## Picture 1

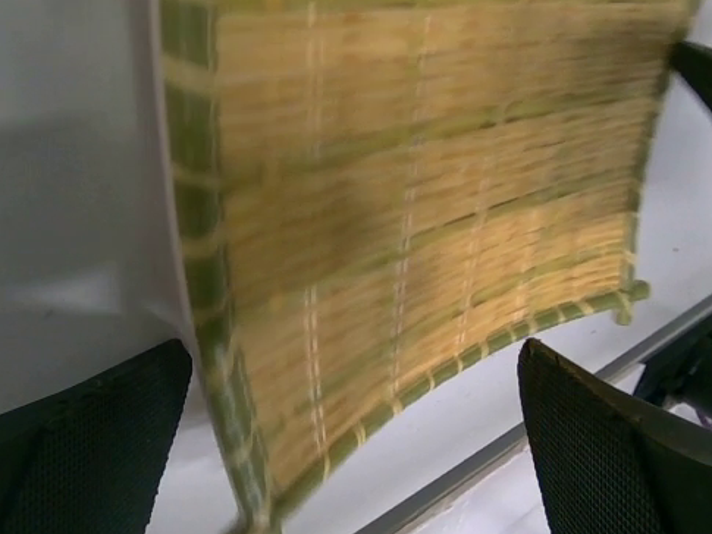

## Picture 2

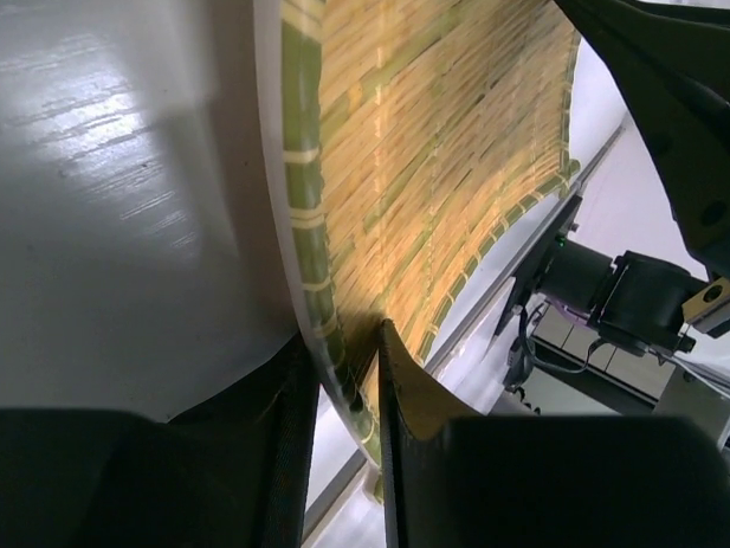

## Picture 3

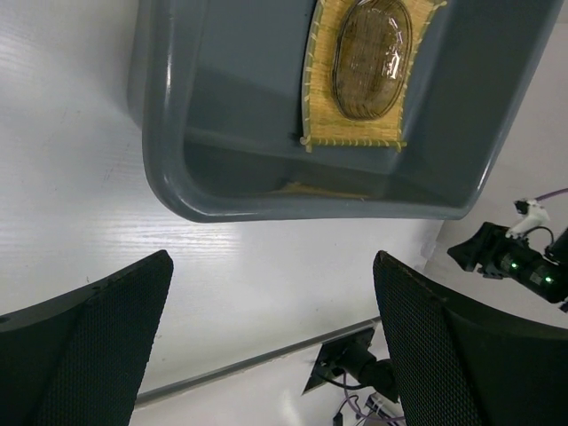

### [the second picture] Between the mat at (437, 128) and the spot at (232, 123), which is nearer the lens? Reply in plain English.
Pretty sure it's the spot at (232, 123).

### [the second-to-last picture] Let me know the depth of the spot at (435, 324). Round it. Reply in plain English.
The camera is 8in from the spot at (435, 324).

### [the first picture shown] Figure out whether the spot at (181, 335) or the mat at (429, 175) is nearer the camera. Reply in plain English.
Going with the spot at (181, 335).

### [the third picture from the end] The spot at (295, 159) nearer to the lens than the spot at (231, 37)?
No.

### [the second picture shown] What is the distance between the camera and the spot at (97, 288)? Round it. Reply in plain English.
3in from the camera.

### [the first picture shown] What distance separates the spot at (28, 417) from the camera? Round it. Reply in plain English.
4in or so.

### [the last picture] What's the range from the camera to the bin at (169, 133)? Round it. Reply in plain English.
Roughly 7in.

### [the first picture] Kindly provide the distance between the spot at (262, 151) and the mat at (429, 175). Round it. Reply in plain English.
That's roughly 2in.

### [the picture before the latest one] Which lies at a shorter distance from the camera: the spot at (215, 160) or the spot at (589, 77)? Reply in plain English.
The spot at (215, 160) is nearer the lens.

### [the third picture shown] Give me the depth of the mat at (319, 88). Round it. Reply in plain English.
16in.

